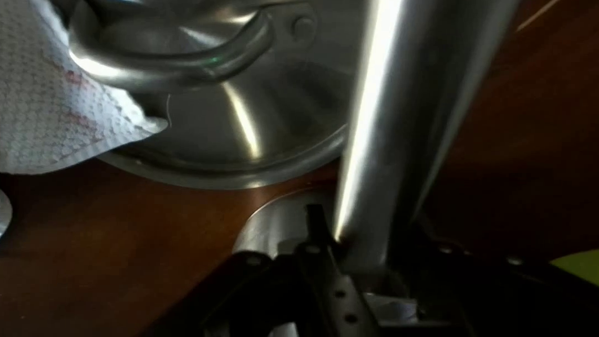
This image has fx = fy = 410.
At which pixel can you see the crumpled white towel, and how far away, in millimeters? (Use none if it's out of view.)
<35, 85>, 171 mm
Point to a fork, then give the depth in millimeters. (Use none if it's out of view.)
none
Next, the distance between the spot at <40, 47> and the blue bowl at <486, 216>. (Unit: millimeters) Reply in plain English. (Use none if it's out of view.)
none
